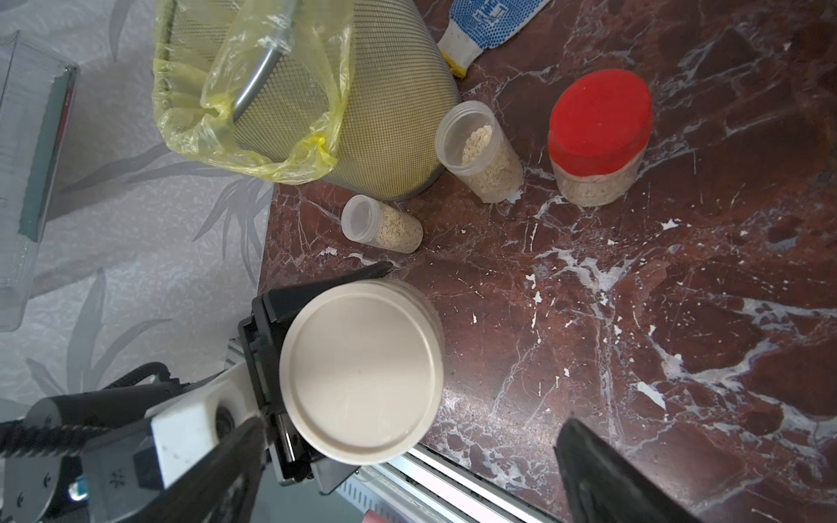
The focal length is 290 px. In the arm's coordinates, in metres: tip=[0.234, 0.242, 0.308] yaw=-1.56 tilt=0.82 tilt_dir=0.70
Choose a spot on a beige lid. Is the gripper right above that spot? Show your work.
Beige lid: pixel (362, 376)
Going straight down, the gripper lands at: (554, 342)
Gap right in the picture ≈ -0.045 m
Gap up in the picture ≈ 0.006 m, after correcting for the viewing angle (in raw pixels, the point is below the landing spot)
Picture right, in the arm's axes = (cos(yaw), sin(yaw)) = (cos(-1.56), sin(-1.56)) = (0.011, -1.000)
Picture up, in the arm's axes = (-sin(yaw), cos(yaw)) = (1.000, 0.011)
Move = gap right × picture right + gap up × picture up = -0.045 × (0.011, -1.000) + 0.006 × (1.000, 0.011) = (0.006, 0.045) m
Goal = tip + move = (0.234, 0.242) + (0.006, 0.045) = (0.240, 0.287) m
Length of the move = √(0.006² + 0.045²) = 0.045 m
Lined up (within 0.02 m)? 0.045 ≥ 0.02, so no
